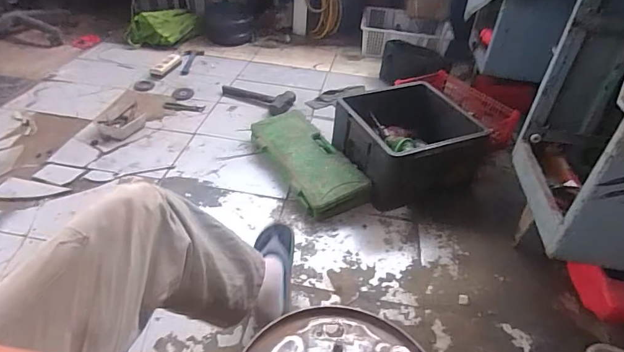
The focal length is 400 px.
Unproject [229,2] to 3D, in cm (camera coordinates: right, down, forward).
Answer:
(-49.3, -103.5, 237.5)

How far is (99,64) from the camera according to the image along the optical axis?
6.206 feet

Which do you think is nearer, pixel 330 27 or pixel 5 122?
pixel 5 122

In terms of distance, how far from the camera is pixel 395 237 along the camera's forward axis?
1178mm

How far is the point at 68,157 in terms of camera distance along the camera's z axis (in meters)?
1.339

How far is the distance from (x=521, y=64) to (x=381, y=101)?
0.672m

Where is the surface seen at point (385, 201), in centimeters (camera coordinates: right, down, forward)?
(22.7, 7.7, 125.7)

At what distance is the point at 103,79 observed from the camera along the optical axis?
1.781m

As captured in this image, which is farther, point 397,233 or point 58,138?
point 58,138

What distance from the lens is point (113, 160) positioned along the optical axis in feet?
4.391

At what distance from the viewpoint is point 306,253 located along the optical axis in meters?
1.098

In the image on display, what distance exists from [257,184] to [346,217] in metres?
0.309

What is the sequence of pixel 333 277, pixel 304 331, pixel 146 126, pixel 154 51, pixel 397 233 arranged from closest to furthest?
pixel 304 331 < pixel 333 277 < pixel 397 233 < pixel 146 126 < pixel 154 51

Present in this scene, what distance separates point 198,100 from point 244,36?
2.212 feet

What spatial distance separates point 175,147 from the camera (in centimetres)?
144.7

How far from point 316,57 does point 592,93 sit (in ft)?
4.719

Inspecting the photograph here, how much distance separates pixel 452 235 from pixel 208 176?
77.5 centimetres

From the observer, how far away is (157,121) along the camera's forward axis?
1.566 meters

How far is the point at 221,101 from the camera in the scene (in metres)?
1.717

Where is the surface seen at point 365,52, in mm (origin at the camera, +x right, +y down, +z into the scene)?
(305, -704, 2283)

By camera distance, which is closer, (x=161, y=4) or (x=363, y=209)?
(x=363, y=209)

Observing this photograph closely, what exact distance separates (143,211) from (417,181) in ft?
2.996

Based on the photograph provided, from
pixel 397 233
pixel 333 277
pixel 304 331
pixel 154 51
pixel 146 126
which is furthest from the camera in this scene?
pixel 154 51
